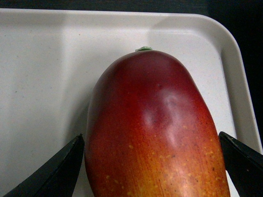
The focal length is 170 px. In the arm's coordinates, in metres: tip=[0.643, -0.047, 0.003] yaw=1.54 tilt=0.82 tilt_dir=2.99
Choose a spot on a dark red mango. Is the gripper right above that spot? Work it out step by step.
Dark red mango: pixel (156, 131)
Going straight down, the gripper lands at: (150, 139)
Offset right in the picture ≈ -0.005 m, after correcting for the viewing angle (in raw pixels, the point is right of the landing spot)
Offset up in the picture ≈ 0.001 m
Picture right, in the arm's axes = (cos(yaw), sin(yaw)) = (cos(1.54), sin(1.54)) = (0.031, 1.000)
Picture up, in the arm's axes = (-sin(yaw), cos(yaw)) = (-1.000, 0.031)
Move = offset right × picture right + offset up × picture up = -0.005 × (0.031, 1.000) + 0.001 × (-1.000, 0.031) = (-0.001, -0.005) m
Target = tip + move = (0.643, -0.047) + (-0.001, -0.005) = (0.642, -0.052) m
Length of the move = √((-0.001)² + (-0.005)²) = 0.005 m
Lined up (within 0.02 m)? 0.005 < 0.02, so yes
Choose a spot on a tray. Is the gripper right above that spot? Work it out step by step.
Tray: pixel (41, 61)
Going straight down, the gripper lands at: (150, 139)
Offset right in the picture ≈ -0.076 m
Offset up in the picture ≈ 0.058 m
Picture right, in the arm's axes = (cos(yaw), sin(yaw)) = (cos(1.54), sin(1.54)) = (0.031, 1.000)
Picture up, in the arm's axes = (-sin(yaw), cos(yaw)) = (-1.000, 0.031)
Move = offset right × picture right + offset up × picture up = -0.076 × (0.031, 1.000) + 0.058 × (-1.000, 0.031) = (-0.060, -0.074) m
Target = tip + move = (0.643, -0.047) + (-0.060, -0.074) = (0.583, -0.121) m
Length of the move = √((-0.060)² + (-0.074)²) = 0.095 m
Lined up (within 0.02 m)? 0.095 ≥ 0.02, so no
